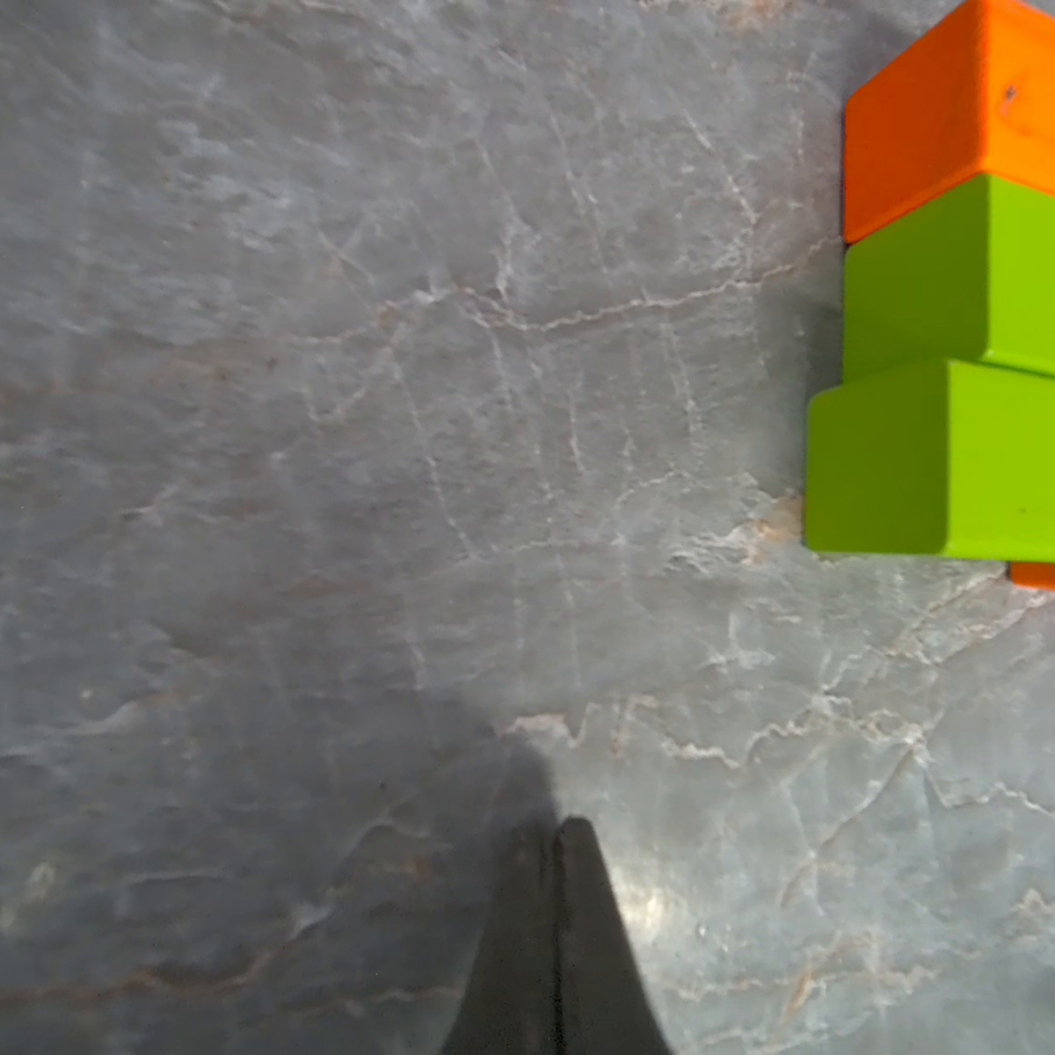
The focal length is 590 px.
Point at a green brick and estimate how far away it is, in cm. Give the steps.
Pixel: (964, 459)
Edge pixels: (986, 557), (995, 368)
Size in pixels = √((995 - 986)² + (557 - 368)²) = 189 px
Actual size ≈ 2.9 cm
Depth = focal length · actual size / size in pixels = 590 · 2.9 / 189 = 9.1 cm
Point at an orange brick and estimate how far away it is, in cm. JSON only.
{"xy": [1011, 97], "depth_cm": 9.9}
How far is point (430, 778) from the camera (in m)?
0.09
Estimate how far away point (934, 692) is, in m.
0.13
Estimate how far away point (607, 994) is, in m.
0.06
